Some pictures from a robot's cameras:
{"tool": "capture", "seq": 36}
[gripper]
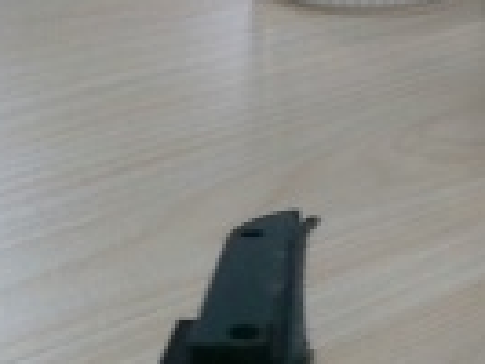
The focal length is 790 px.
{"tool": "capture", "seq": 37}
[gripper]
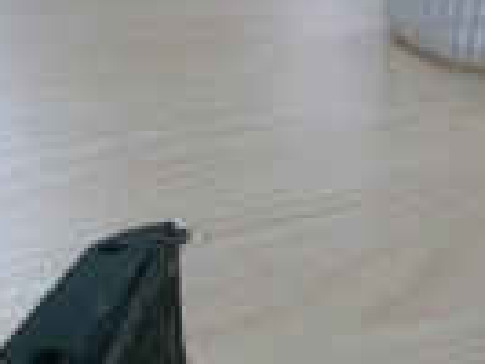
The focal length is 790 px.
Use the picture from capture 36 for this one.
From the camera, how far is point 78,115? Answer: ~29.6 cm
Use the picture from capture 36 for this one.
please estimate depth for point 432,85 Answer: ~31.1 cm
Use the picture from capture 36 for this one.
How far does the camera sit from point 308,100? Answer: ~30.1 cm
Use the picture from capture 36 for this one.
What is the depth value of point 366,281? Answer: ~20.7 cm
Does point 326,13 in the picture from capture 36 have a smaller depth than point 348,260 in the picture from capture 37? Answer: no
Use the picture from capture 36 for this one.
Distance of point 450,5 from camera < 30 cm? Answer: no
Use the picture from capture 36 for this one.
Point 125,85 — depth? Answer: ~31.8 cm
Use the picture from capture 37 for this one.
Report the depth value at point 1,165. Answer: ~26.7 cm
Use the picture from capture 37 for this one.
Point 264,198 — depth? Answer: ~25.4 cm
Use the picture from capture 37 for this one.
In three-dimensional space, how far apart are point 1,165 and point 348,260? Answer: ~11.7 cm
